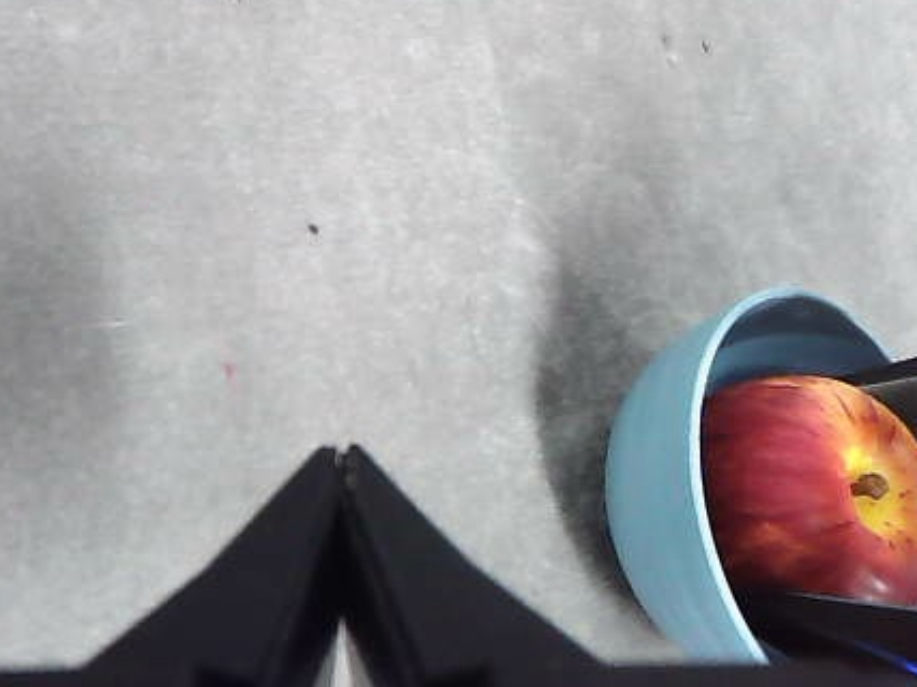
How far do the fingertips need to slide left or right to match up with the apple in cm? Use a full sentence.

The left/right displacement of the apple relative to the tool tip is 12.5 centimeters to the right.

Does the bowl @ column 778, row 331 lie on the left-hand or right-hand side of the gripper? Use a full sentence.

Compared with the jaws, the bowl is off to the right.

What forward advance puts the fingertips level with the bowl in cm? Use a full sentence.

For the fingertips to be even with the bowl, the arm must advance 17.6 centimeters.

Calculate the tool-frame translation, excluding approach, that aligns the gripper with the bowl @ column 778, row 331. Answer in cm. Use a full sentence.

To line the gripper up with the bowl @ column 778, row 331 in its own frame, it should move 13.6 centimeters to the right and 5.1 centimeters down.

